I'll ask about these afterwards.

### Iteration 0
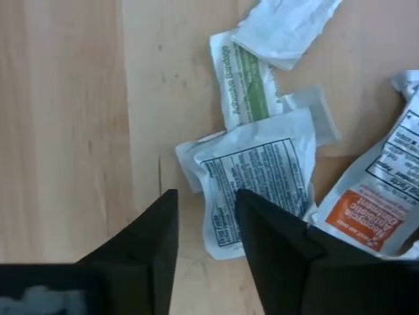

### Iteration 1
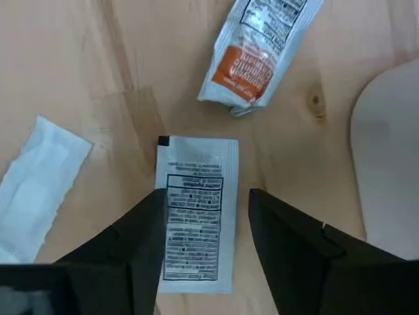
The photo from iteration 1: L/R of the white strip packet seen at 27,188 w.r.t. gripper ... left
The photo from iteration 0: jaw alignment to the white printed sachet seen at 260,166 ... right by 1 centimetre, up by 2 centimetres
